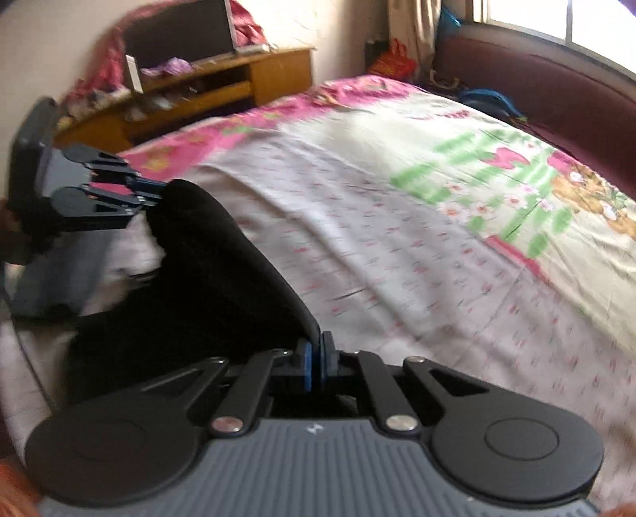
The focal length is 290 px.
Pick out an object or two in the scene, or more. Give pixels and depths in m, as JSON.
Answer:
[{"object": "floral bedsheet", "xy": [398, 223], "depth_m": 0.414}]

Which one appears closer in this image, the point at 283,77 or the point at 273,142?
the point at 273,142

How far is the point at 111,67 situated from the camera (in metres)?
0.957

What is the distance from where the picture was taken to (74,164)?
0.743 ft

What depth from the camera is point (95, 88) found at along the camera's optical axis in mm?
973

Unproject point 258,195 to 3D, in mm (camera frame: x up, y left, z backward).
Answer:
(114, 87, -462)

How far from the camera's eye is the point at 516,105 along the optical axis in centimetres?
125.9

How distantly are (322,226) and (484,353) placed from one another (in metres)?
0.269

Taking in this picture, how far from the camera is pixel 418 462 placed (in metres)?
0.045

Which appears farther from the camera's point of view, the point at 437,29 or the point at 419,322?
the point at 437,29

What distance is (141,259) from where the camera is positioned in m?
0.397

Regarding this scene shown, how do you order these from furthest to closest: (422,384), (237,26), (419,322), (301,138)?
(237,26) → (301,138) → (419,322) → (422,384)

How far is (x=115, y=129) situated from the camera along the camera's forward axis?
3.235 feet

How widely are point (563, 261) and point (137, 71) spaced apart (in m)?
1.566

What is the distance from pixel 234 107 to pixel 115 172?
1188 millimetres

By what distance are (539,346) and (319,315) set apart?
26.5 centimetres

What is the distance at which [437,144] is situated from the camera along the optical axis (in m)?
0.593

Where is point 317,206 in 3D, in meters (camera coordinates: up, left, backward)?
(0.093, -0.007, -0.450)
